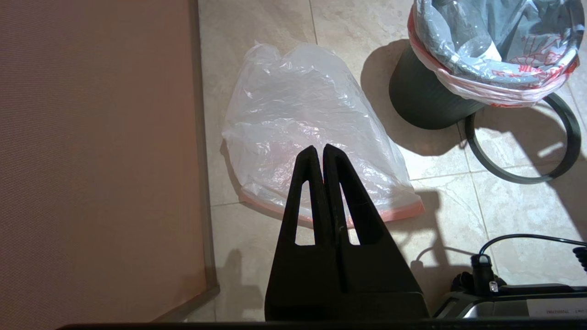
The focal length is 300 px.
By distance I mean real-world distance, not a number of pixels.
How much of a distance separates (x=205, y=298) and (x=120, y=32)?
46.5 cm

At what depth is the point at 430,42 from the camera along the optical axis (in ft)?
1.479

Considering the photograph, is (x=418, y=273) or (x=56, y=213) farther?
(x=418, y=273)

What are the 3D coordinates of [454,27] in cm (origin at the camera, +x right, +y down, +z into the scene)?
(30.9, -27.2, 56.9)

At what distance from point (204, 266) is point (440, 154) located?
58.1cm

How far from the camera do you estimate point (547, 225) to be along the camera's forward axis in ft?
2.176

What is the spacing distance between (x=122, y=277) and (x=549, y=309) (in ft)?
1.739

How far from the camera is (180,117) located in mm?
558

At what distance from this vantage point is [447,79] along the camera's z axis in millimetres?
465

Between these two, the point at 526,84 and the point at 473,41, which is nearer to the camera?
the point at 526,84

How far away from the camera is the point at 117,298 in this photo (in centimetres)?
32.7

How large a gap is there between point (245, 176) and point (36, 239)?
33.2 cm

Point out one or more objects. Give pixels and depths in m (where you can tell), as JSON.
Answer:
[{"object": "power strip", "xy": [504, 293]}, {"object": "black bin", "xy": [427, 101], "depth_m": 0.601}, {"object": "new bag", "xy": [312, 123], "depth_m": 0.567}]

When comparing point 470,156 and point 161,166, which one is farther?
point 470,156

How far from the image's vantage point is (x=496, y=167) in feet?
2.275

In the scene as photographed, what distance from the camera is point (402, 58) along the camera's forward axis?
1.996ft

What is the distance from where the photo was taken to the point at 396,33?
0.793 m

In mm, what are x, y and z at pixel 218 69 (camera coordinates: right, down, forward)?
(-189, -251, 756)
